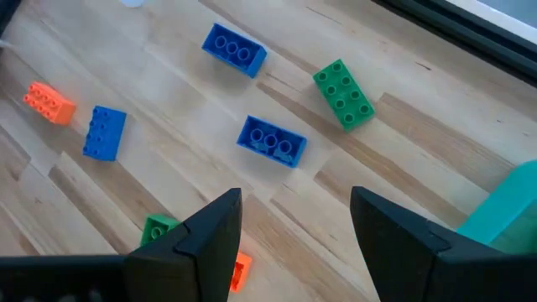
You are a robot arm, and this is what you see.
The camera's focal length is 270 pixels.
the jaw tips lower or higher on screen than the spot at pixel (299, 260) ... higher
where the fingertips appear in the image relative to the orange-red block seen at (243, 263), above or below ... above
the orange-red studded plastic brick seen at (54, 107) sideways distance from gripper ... left by 11.7 inches
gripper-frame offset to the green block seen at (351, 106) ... right by 2.5 inches, up by 0.2 inches, forward by 6.3 inches
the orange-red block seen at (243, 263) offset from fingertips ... left by 1.6 inches, down by 5.8 inches, forward by 4.8 inches
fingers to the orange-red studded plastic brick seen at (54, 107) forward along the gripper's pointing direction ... 10.0 inches
